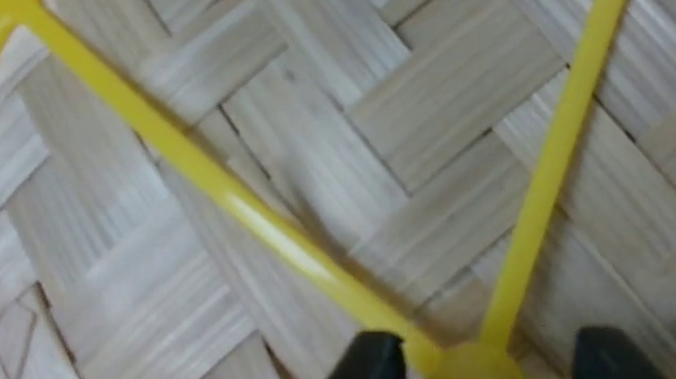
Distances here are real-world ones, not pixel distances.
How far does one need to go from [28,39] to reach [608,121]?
0.290ft

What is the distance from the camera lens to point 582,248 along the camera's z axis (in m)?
0.127

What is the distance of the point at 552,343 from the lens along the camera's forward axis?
0.417 ft

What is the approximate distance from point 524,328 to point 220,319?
42 millimetres

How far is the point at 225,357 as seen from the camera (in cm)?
13.6

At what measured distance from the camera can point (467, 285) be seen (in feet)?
0.424

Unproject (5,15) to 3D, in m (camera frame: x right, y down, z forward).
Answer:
(-0.051, -0.027, 0.155)

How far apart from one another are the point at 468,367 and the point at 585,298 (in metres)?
0.021

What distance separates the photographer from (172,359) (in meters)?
0.138

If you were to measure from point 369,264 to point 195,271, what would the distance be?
2.5 centimetres

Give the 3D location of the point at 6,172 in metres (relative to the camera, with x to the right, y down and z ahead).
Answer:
(-0.049, -0.003, 0.153)

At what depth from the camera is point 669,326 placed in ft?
0.404

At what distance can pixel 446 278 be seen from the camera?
0.130 metres

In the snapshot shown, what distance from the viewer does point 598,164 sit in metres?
0.126

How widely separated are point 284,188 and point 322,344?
0.88 inches

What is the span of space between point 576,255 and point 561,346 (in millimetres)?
12

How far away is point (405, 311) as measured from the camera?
0.430 feet

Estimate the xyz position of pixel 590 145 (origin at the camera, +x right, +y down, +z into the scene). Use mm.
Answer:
(34, -6, 127)
